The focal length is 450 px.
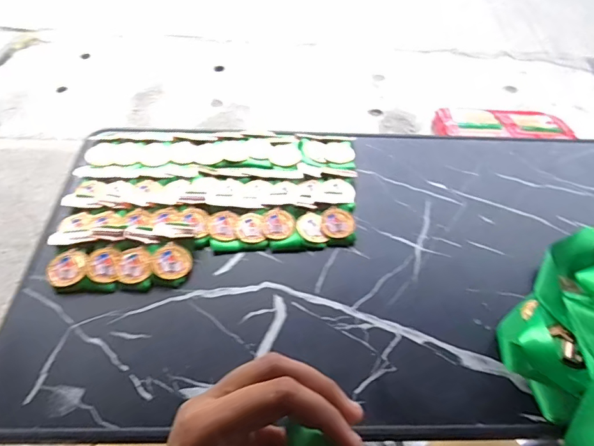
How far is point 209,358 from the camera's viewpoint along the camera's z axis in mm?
407

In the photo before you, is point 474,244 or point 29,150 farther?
point 29,150

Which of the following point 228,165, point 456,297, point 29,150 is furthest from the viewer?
point 29,150

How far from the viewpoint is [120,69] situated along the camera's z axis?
203.1 centimetres

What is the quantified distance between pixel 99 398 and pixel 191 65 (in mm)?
1946

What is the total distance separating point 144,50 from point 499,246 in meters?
2.030

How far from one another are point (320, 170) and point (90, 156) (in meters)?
0.286

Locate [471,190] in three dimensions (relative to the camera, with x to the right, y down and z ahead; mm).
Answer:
(216, -41, 561)

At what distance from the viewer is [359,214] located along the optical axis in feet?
1.733

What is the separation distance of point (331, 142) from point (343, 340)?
279 mm

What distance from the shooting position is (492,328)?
0.435 metres

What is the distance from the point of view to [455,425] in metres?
0.377

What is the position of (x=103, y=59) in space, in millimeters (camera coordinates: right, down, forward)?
(-888, -753, 2083)

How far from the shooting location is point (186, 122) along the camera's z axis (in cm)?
184.2

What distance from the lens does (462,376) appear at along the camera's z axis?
1.334 feet

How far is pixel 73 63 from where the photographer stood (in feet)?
6.783

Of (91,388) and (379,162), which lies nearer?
(91,388)

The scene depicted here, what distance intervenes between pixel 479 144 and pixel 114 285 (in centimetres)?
50.3

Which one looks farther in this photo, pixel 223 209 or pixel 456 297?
pixel 223 209

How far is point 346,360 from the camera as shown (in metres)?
0.414

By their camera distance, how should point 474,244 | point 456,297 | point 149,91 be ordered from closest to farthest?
point 456,297 < point 474,244 < point 149,91

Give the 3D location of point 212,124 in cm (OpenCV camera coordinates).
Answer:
(-34.5, -40.3, 184.8)

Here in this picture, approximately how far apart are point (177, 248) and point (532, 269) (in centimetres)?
37.4
